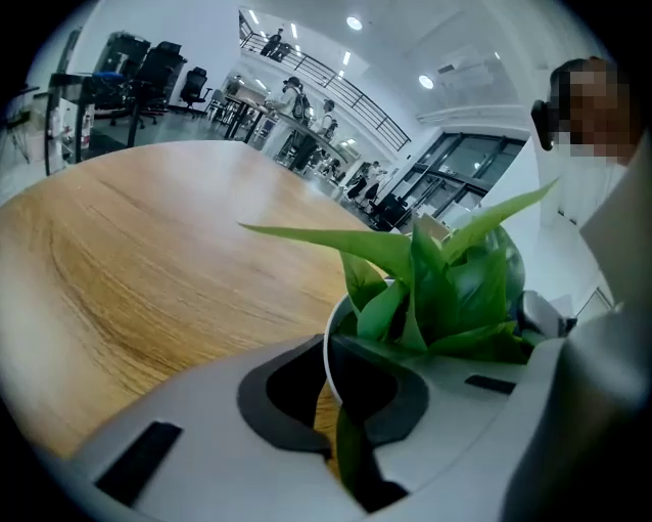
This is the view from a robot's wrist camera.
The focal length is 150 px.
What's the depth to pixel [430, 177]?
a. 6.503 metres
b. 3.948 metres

b

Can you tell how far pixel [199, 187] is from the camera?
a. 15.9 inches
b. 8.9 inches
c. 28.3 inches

b

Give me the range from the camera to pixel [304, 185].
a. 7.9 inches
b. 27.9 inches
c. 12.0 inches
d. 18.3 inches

b

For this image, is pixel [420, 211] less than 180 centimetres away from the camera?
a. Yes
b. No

b

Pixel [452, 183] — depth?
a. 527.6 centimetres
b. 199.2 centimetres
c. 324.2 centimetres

c

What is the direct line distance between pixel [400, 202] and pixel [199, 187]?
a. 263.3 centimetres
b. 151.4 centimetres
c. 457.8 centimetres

c

